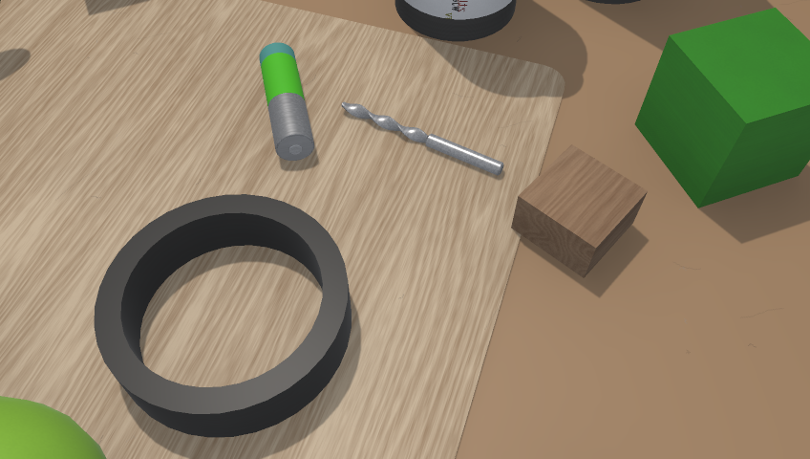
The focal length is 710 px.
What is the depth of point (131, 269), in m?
0.278
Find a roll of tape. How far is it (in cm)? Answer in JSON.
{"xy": [191, 242], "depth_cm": 30.1}
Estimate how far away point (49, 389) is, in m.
0.275
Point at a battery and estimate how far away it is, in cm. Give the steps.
Pixel: (286, 102)
Edge pixels: (267, 105), (304, 97)
Span in the image = sqrt((304 - 267)**2 + (105 - 97)**2) = 38 px
Physical span ~ 1.8 cm
Distance = focal length * physical span / span in the image = 710 * 1.8 / 38 = 33.6 cm
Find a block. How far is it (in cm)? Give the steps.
Pixel: (577, 209)
Edge pixels: (546, 252), (606, 165)
Span in the image = sqrt((606 - 546)**2 + (252 - 165)**2) = 106 px
Physical span ~ 4.6 cm
Distance = focal length * physical span / span in the image = 710 * 4.6 / 106 = 30.8 cm
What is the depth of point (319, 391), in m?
0.273
